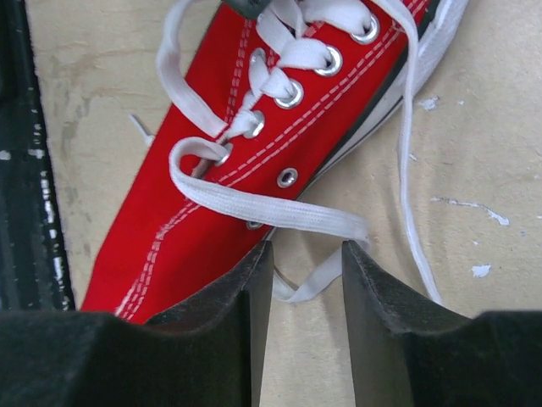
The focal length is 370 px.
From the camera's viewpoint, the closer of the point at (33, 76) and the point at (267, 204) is the point at (267, 204).
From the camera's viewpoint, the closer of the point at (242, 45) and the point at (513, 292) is the point at (513, 292).
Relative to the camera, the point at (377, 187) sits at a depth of one hundred fifty-six millimetres.
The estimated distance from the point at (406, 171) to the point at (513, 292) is sixty-three millimetres.
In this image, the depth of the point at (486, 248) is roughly one hundred thirty-seven millimetres.
